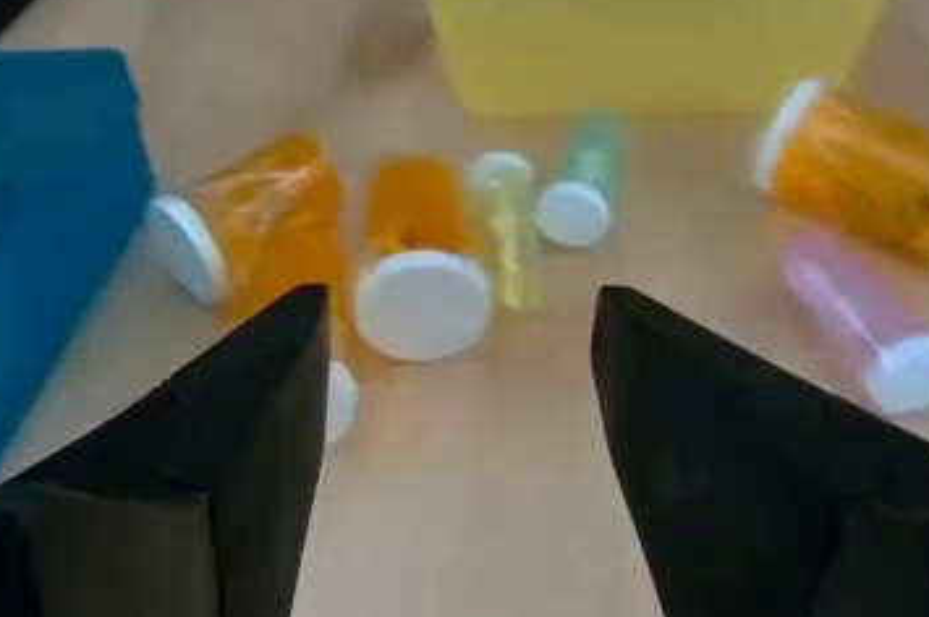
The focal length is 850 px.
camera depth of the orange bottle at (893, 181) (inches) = 11
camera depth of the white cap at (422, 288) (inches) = 11
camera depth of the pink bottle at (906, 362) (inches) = 9
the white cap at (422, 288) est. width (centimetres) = 4
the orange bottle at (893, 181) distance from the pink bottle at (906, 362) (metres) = 0.08
